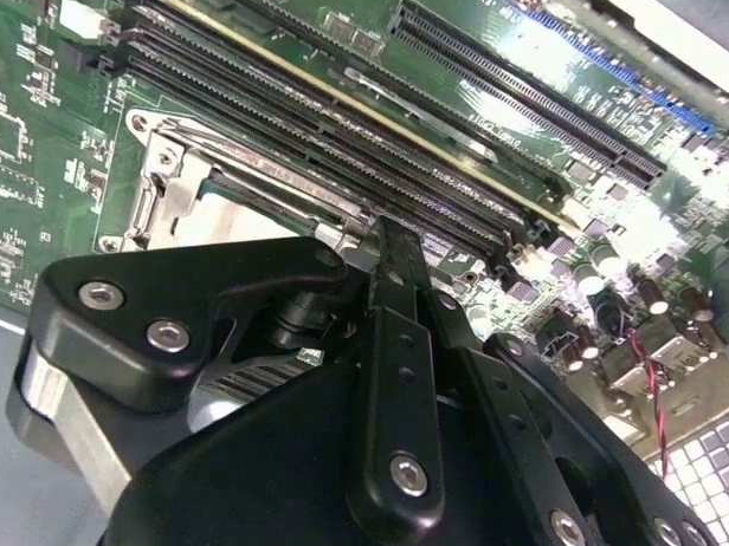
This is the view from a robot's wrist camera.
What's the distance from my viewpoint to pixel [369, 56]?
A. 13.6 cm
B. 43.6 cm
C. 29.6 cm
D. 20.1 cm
A
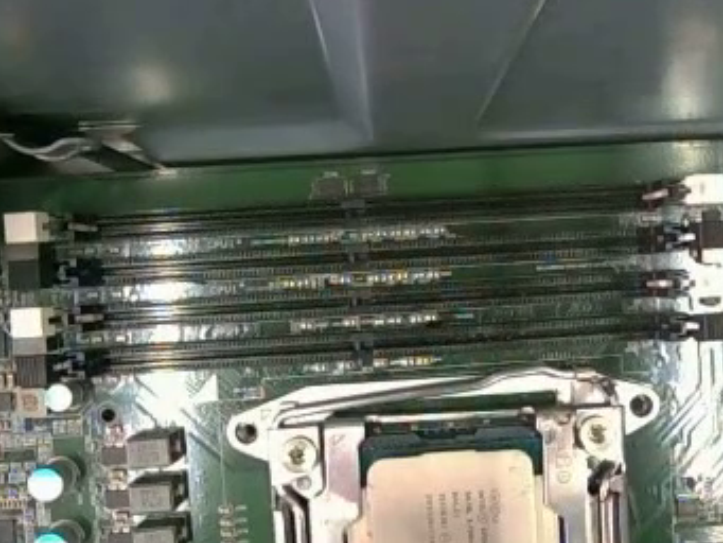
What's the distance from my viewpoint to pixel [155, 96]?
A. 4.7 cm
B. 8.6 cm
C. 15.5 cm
C
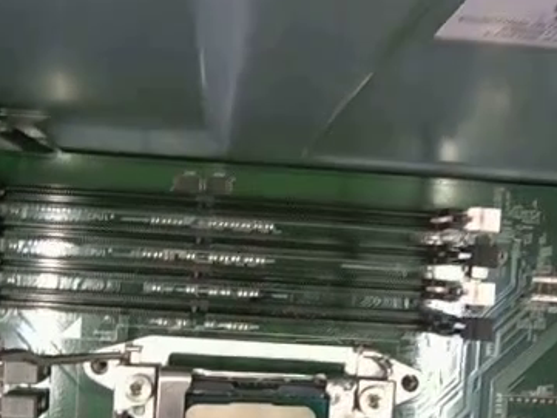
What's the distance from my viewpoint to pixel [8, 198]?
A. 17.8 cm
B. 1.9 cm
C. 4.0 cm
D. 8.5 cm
A
